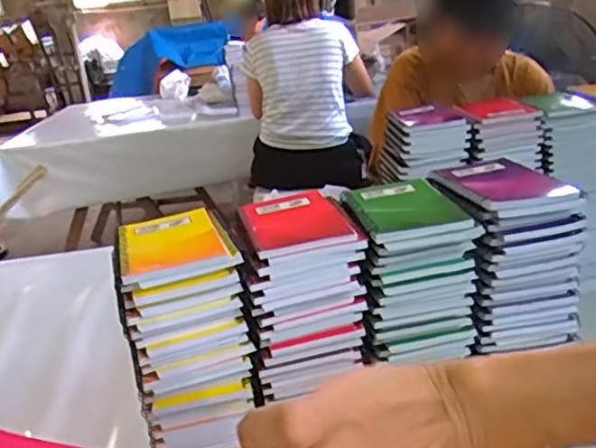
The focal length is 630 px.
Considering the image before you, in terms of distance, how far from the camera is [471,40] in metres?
1.48

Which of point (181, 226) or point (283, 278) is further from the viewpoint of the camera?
point (181, 226)

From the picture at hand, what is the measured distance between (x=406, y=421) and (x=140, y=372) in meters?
0.30

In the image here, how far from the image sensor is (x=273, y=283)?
497 millimetres

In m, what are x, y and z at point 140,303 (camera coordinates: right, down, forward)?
(-0.121, 0.061, 0.483)

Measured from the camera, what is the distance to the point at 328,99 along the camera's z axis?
2371 millimetres

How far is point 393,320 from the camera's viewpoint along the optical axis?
0.53 metres

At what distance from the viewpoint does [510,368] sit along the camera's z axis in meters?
0.28

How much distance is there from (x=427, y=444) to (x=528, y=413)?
0.05 metres

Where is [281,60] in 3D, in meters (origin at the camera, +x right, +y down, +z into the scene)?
(-0.063, -0.616, 2.370)

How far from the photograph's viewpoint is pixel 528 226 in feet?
1.75

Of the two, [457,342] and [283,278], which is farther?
[457,342]

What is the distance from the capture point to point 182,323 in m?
0.50

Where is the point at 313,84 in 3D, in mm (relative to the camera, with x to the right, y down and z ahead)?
(58, -516, 2330)

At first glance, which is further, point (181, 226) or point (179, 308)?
point (181, 226)

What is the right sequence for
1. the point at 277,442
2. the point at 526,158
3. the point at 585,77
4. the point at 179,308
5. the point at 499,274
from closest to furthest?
the point at 277,442 < the point at 179,308 < the point at 499,274 < the point at 526,158 < the point at 585,77

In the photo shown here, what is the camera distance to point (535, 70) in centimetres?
150.7

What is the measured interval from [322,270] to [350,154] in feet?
6.48

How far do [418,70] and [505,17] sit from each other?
8.35 inches

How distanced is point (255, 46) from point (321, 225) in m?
2.01

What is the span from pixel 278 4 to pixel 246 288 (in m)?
2.05

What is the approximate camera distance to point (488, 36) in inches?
56.33

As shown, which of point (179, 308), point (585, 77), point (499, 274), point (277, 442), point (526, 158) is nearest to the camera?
point (277, 442)
